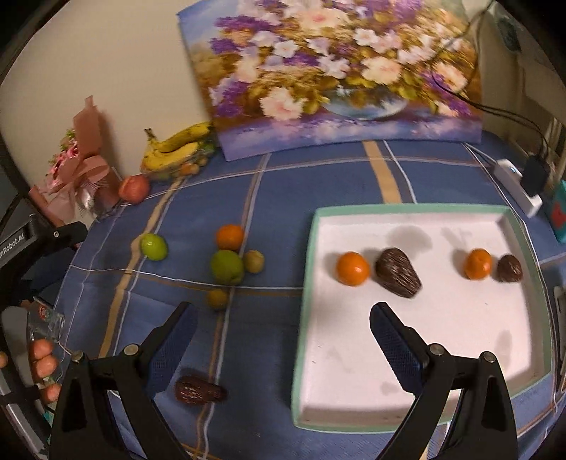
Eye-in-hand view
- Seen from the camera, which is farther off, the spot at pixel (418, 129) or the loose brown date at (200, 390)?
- The spot at pixel (418, 129)
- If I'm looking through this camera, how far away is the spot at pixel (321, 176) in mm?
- Around 330 millimetres
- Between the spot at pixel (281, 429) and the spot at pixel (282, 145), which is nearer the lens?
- The spot at pixel (281, 429)
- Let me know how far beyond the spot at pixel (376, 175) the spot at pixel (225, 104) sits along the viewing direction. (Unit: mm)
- Around 65 millimetres
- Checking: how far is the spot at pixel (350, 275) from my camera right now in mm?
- Around 196 millimetres
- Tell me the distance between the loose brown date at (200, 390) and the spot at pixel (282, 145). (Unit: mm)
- Around 425 millimetres
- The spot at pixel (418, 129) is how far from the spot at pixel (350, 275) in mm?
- Around 350 millimetres
